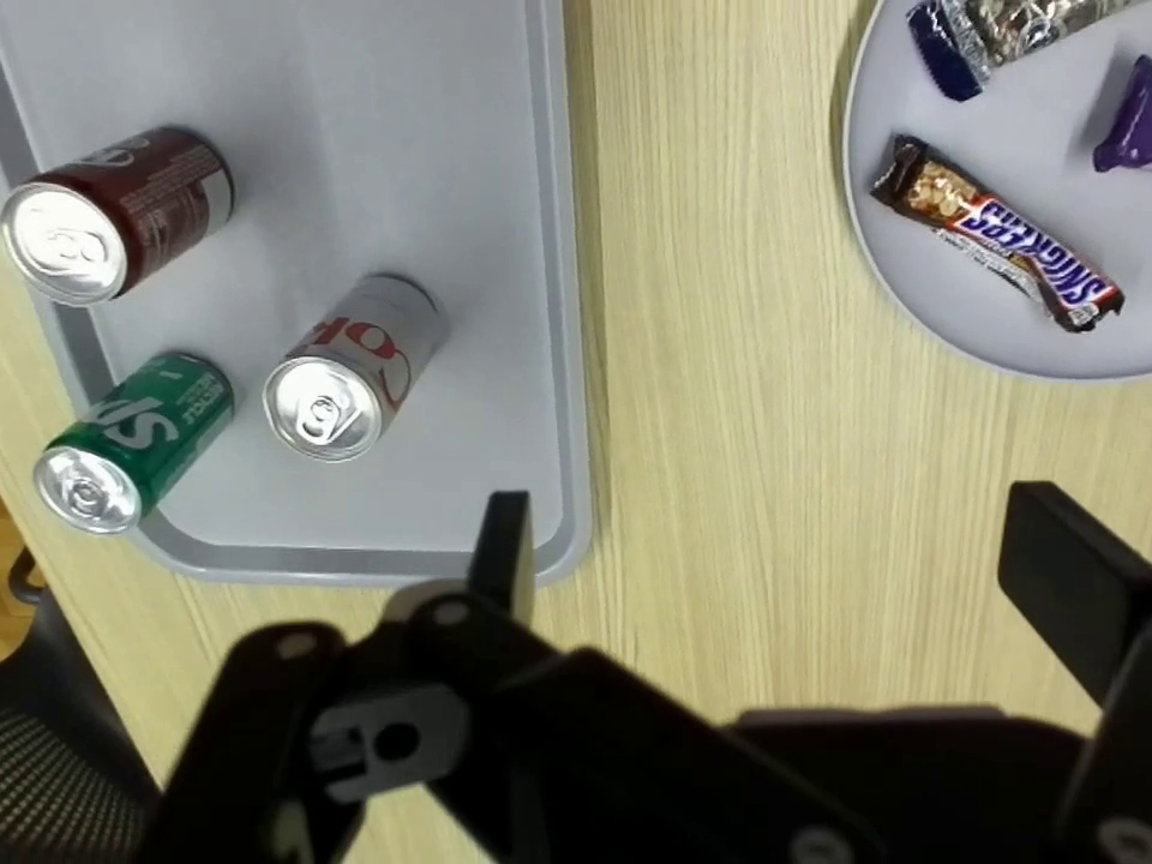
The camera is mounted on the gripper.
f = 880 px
What's the span of the dark red Dr Pepper can at (121, 216) along its longest direction?
A) 10.7 centimeters
B) 27.2 centimeters
C) 17.0 centimeters
A)
For the silver Diet Coke can at (361, 365), is its width over 4 centimeters?
A) No
B) Yes
B)
Can I get the width of the dark red Dr Pepper can at (121, 216)?
A) 5.7 centimeters
B) 9.3 centimeters
A)
Say the depth of the dark red Dr Pepper can at (121, 216).
A) 52.9 centimeters
B) 36.8 centimeters
C) 17.9 centimeters
D) 25.6 centimeters
B)
Estimate the camera's range to the grey tray at (403, 120).
A) 43.2 centimeters
B) 137.0 centimeters
C) 77.0 centimeters
A)
